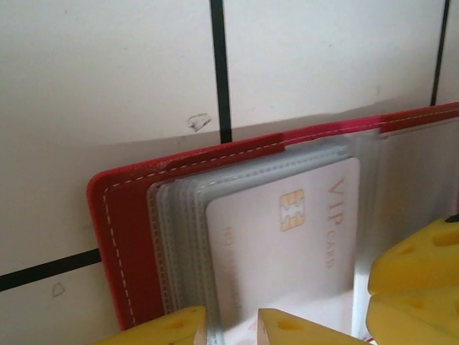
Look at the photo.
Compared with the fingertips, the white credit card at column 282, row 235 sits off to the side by 1.5 centimeters right.
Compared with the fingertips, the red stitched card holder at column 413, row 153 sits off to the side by 6.9 centimeters right.
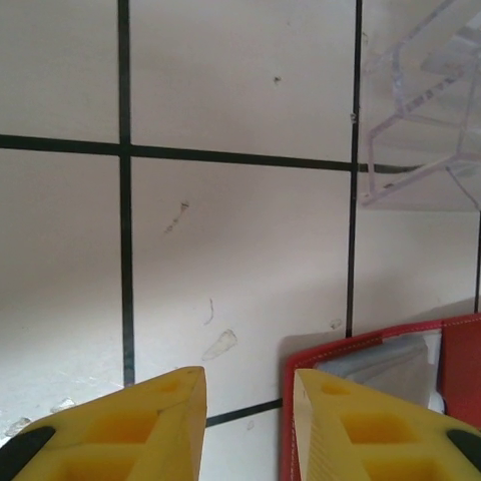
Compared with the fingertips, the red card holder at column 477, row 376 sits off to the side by 13.0 centimeters right.
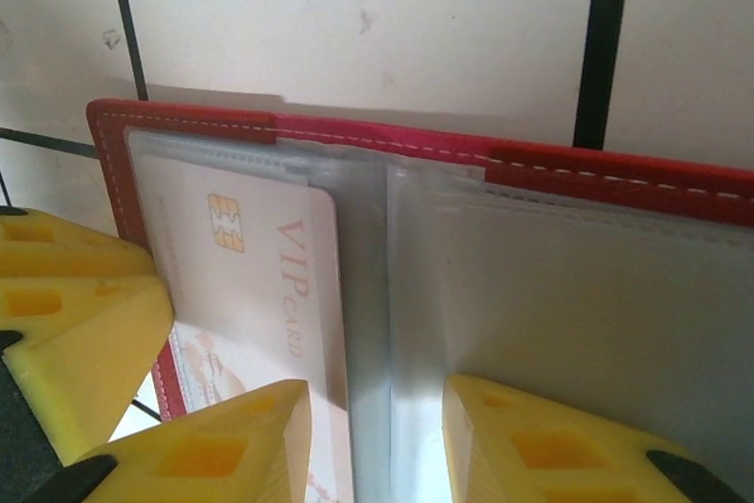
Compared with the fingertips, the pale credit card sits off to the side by 2.6 centimeters left.
